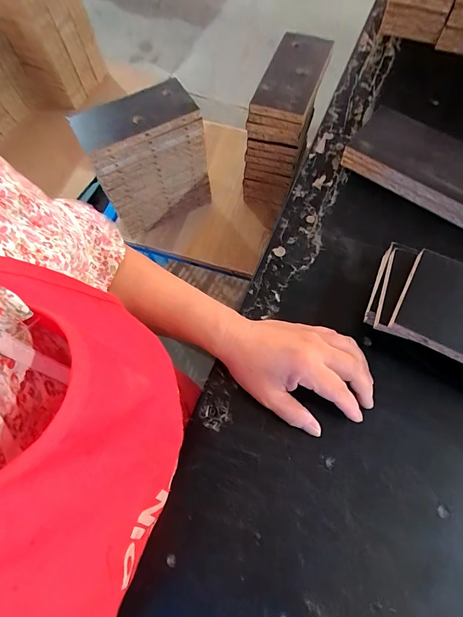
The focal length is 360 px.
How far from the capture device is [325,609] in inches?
11.63

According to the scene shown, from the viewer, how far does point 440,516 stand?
319 millimetres

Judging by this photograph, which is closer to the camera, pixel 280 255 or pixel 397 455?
pixel 397 455

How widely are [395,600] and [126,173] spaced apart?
0.626m

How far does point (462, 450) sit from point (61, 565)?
346 mm

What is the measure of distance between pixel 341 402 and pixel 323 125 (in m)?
0.397

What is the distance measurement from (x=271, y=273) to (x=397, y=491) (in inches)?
9.84

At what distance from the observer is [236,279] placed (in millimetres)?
723

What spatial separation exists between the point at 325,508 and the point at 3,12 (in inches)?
72.06

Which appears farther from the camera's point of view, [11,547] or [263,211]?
[263,211]

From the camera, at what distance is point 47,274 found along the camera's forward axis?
0.215 meters

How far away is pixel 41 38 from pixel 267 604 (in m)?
1.806

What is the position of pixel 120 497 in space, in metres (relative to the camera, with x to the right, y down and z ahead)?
(-0.068, 0.116, 0.220)

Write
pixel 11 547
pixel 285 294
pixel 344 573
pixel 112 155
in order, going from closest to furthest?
1. pixel 11 547
2. pixel 344 573
3. pixel 285 294
4. pixel 112 155

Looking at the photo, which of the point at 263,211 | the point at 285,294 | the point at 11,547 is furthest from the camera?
the point at 263,211

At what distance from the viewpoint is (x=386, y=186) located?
1.499ft

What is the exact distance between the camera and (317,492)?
1.077ft

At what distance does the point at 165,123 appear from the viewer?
0.540m

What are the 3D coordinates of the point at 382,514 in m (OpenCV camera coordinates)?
(0.135, 0.184, 0.321)

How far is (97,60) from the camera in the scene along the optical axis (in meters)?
1.508

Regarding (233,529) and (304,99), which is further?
(304,99)

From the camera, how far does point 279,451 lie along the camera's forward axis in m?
0.343

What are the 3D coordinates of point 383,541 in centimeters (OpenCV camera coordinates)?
(13.2, 20.3, 31.2)
